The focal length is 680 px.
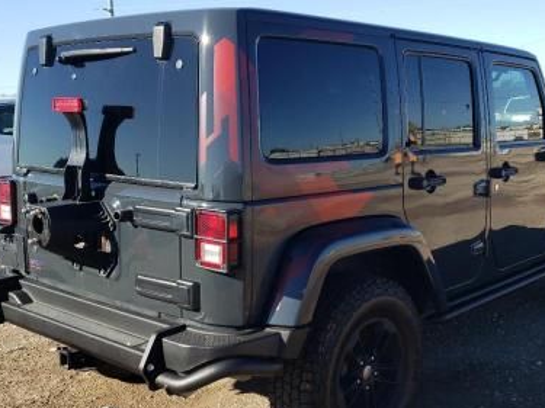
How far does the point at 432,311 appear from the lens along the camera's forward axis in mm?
3644

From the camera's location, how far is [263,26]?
285 cm

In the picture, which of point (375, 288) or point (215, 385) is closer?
point (375, 288)

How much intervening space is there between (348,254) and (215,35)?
107 centimetres

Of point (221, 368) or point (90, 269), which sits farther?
point (90, 269)

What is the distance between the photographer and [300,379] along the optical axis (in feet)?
9.57

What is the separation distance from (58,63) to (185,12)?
97cm

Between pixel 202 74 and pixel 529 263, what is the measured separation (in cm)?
292

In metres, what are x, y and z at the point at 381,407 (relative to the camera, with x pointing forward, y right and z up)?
(3.35, 0.54, -1.02)

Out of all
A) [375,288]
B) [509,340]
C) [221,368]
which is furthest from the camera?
[509,340]

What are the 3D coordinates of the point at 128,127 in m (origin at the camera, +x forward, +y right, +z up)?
(3.12, -0.63, 0.34)

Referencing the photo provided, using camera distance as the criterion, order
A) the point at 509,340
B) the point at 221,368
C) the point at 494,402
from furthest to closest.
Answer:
the point at 509,340
the point at 494,402
the point at 221,368

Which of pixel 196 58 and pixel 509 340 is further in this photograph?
pixel 509 340

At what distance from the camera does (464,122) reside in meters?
3.95

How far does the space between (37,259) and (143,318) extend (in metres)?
0.91

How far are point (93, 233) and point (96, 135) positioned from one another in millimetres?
451

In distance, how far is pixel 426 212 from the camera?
11.8 feet

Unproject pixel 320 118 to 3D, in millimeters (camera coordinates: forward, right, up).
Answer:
(3102, 219, 386)

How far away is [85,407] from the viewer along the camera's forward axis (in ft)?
12.7

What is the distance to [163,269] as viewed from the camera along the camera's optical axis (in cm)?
296

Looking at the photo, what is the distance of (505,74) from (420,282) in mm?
1685

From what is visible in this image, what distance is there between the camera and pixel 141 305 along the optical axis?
10.1 ft

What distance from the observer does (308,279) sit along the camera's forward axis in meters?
2.82
